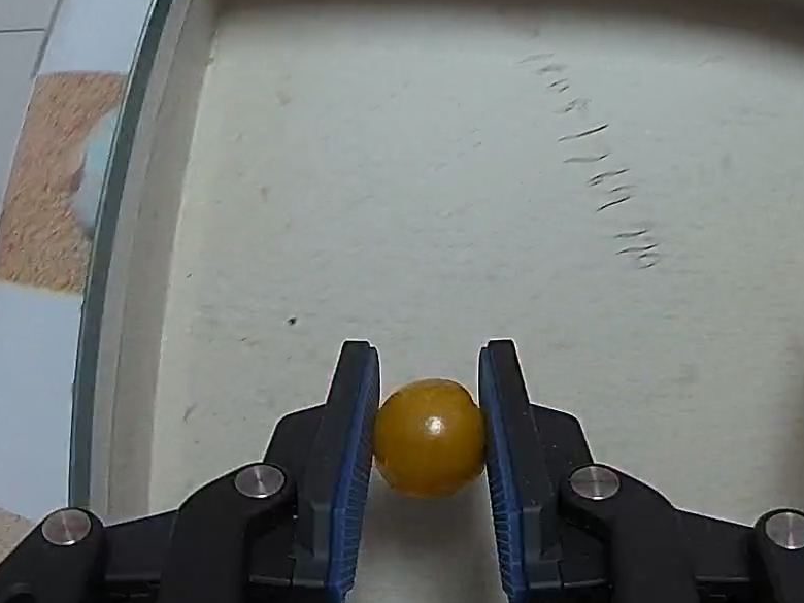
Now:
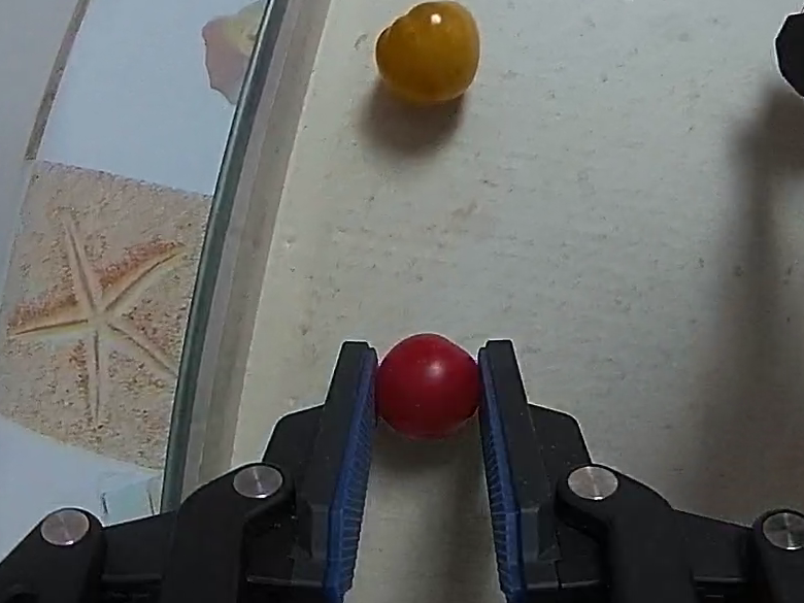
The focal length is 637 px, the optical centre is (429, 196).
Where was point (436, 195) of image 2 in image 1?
hidden
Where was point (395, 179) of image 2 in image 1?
hidden
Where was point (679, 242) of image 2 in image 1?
hidden
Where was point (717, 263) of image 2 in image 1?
hidden
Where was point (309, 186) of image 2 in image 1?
hidden
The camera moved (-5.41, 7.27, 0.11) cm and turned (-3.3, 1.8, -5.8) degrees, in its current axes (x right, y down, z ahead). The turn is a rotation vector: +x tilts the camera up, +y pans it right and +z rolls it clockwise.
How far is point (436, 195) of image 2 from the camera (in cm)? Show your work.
Match in image 1: hidden, so can't triangulate
Depth ≈ 14.0 cm
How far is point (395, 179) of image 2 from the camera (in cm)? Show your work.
Match in image 1: hidden, so can't triangulate
Depth ≈ 14.0 cm
